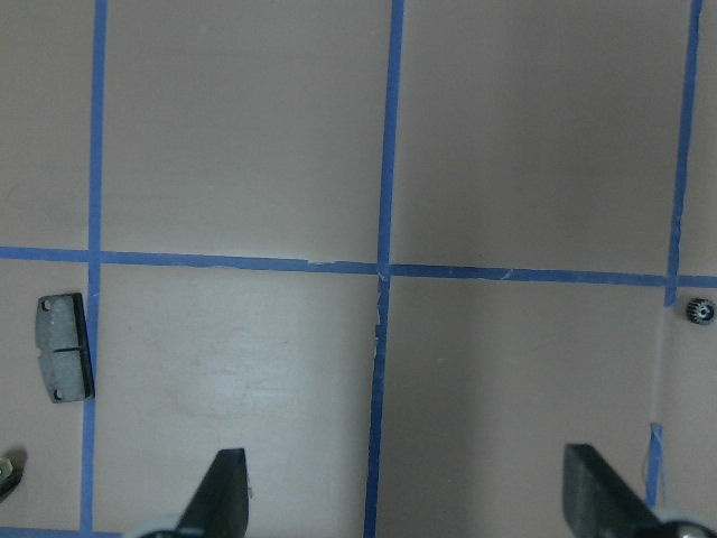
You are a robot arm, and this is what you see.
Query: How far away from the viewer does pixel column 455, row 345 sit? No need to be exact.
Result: 44 cm
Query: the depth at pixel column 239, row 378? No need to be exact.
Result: 44 cm
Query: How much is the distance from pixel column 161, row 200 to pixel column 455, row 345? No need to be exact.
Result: 27 cm
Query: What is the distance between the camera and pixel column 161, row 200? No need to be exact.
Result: 43 cm
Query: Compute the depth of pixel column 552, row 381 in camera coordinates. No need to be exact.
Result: 44 cm
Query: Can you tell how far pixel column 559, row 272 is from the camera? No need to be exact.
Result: 43 cm
